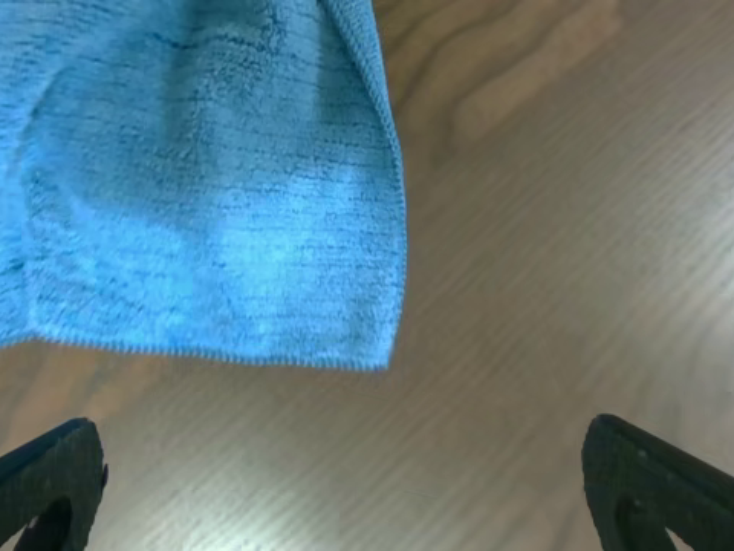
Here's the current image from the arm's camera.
Q: Could you estimate how far the spot at x=502, y=31 is from the camera?
A: ~226 millimeters
Q: Estimate depth: the spot at x=302, y=449.
A: ~211 millimeters
Q: Which is closer to the camera if you compare the spot at x=75, y=120 and the spot at x=487, y=210?
A: the spot at x=75, y=120
Q: How much distance separates the camera from the spot at x=60, y=100?
A: ~176 millimeters
Q: Please determine how far apart the spot at x=439, y=464 and the spot at x=302, y=449 are.
A: ~62 millimeters
Q: is the spot at x=126, y=432 further away than 300 millimeters from cam
A: no
Q: What distance separates the spot at x=487, y=210 from the spot at x=60, y=100?
A: ~178 millimeters
